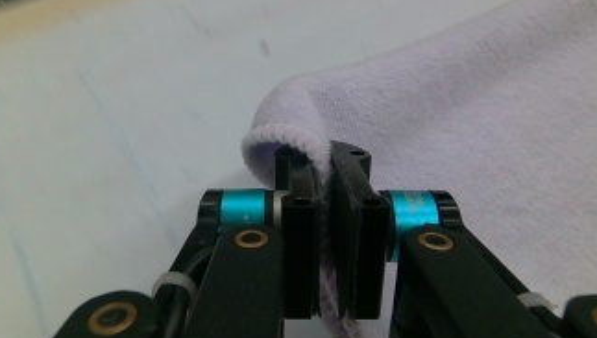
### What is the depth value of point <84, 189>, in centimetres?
Depth: 17cm.

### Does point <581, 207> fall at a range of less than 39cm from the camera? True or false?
True

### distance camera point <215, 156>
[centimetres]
Around 18cm.

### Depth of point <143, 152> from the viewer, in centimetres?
Close to 18cm.

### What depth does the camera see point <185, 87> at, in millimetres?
Somewhere near 203mm.

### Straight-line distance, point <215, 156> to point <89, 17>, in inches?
About 5in.

